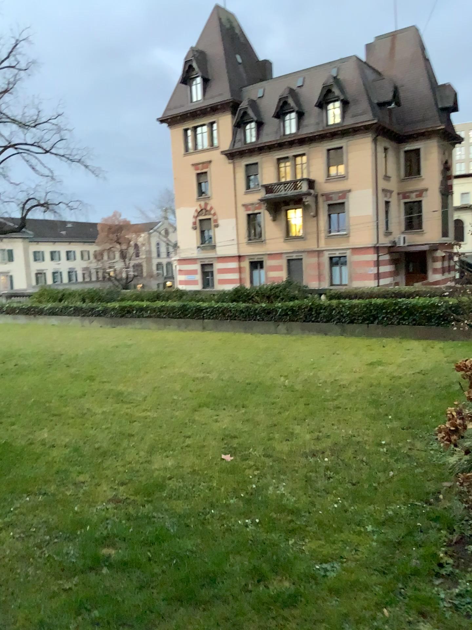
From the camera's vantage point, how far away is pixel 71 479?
389 cm

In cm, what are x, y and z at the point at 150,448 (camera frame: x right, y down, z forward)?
(-72, 119, 445)

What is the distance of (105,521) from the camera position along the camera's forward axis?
320cm

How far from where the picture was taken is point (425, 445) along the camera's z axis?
4043 millimetres

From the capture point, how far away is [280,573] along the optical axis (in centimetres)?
254

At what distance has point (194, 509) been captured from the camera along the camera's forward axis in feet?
10.8

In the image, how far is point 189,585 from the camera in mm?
2502

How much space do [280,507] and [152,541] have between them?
0.81m

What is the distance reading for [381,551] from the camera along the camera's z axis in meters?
2.65

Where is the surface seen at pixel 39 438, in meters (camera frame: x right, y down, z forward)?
(-1.82, 1.21, 4.87)

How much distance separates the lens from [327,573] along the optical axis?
2.50m

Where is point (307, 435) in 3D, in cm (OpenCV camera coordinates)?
(62, 109, 449)

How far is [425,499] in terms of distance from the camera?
3.17m

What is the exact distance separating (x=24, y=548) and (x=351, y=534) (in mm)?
1826
